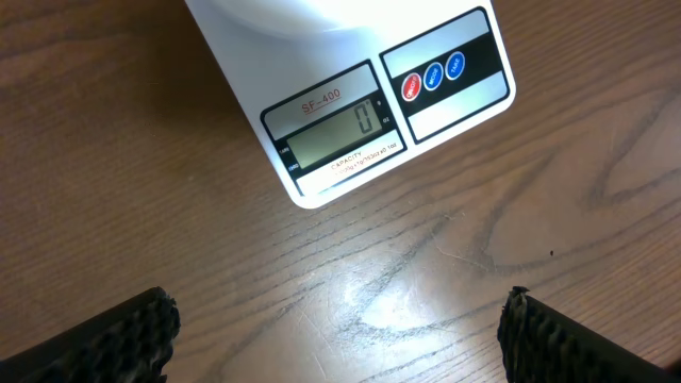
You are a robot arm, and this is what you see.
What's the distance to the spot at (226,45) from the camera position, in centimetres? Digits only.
17.6

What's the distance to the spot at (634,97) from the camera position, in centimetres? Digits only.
23.8

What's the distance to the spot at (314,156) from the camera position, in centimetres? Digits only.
19.3

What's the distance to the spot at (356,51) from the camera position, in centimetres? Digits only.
18.6

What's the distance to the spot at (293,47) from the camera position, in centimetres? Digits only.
18.0

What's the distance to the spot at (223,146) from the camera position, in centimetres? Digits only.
20.3

